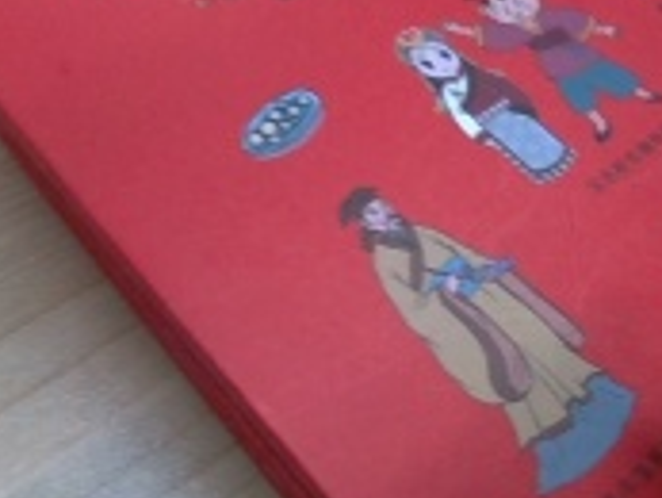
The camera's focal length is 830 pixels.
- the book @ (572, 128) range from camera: 12.7cm.
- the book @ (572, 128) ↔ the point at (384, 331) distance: 4.7cm.
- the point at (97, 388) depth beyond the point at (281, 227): 2.4cm.
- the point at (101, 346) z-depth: 13.4cm.
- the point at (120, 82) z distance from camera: 11.7cm.
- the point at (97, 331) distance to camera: 13.6cm.
